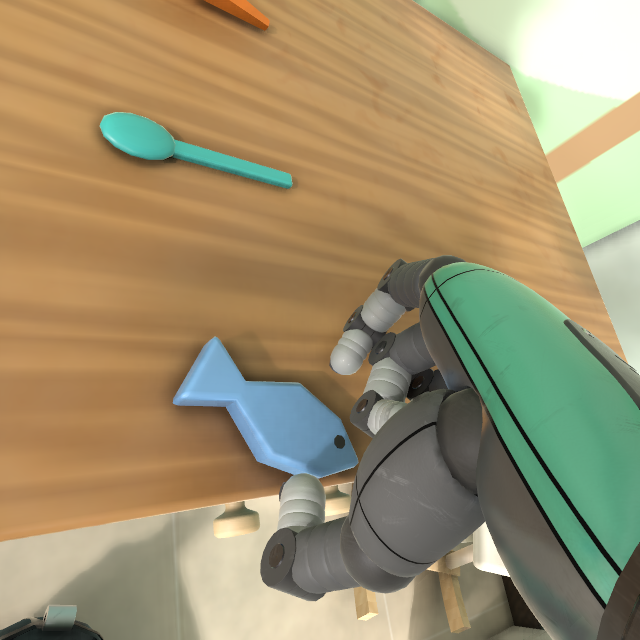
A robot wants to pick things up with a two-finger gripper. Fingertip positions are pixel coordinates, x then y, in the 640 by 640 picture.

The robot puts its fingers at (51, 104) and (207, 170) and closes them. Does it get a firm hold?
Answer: No

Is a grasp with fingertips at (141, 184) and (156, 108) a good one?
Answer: Yes

